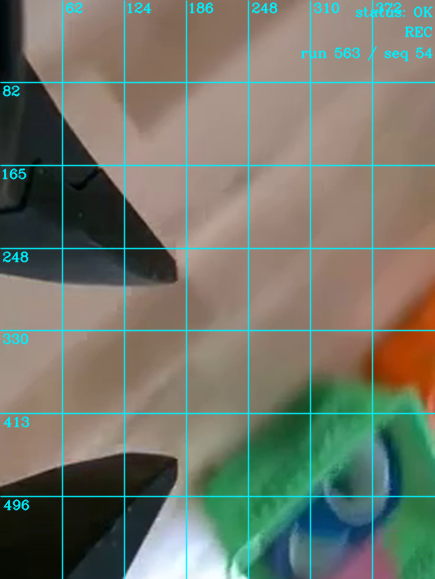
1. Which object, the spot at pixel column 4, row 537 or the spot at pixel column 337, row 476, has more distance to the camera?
spot at pixel column 337, row 476
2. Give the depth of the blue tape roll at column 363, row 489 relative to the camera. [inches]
11.3
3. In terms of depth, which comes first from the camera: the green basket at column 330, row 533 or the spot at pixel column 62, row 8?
spot at pixel column 62, row 8
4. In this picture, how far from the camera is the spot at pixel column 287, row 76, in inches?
9.8
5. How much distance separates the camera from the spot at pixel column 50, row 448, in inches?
9.6
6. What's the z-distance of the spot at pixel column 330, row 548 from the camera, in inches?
11.7
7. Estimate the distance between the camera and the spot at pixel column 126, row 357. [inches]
9.8
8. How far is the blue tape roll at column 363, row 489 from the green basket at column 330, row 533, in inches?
1.2
